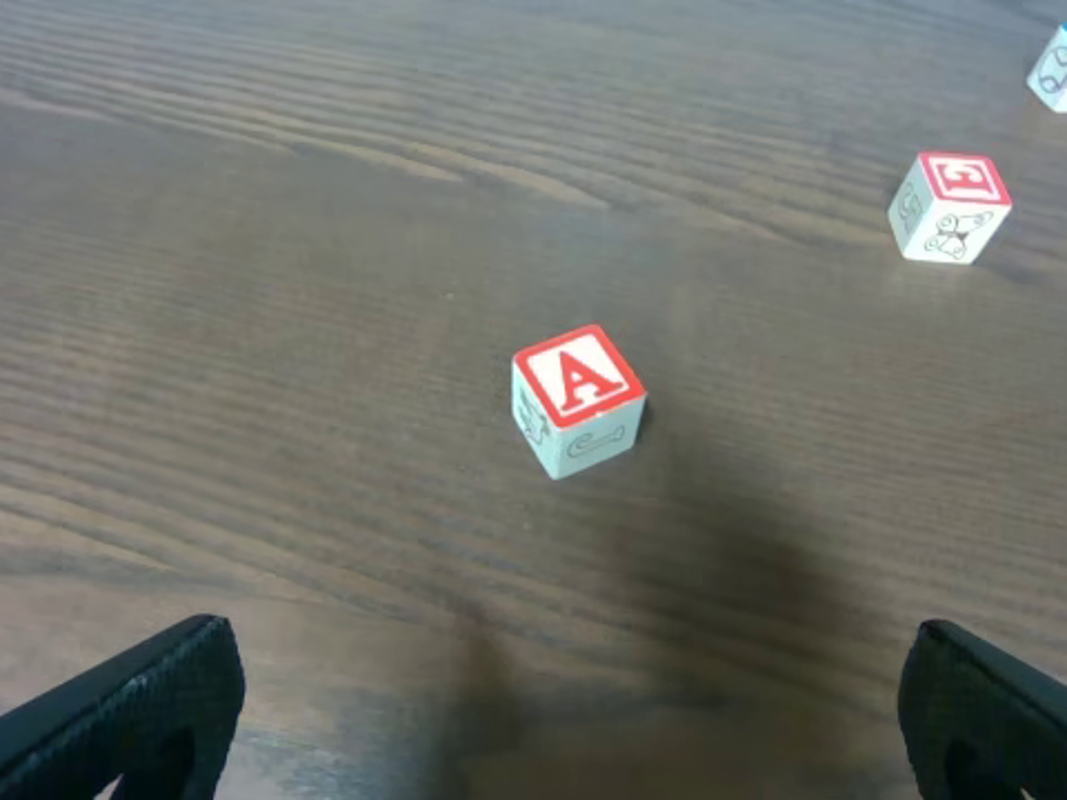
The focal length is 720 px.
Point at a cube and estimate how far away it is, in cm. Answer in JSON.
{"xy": [576, 390], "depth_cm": 20.6}
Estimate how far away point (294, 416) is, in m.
0.232
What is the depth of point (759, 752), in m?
0.184
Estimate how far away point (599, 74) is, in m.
0.352
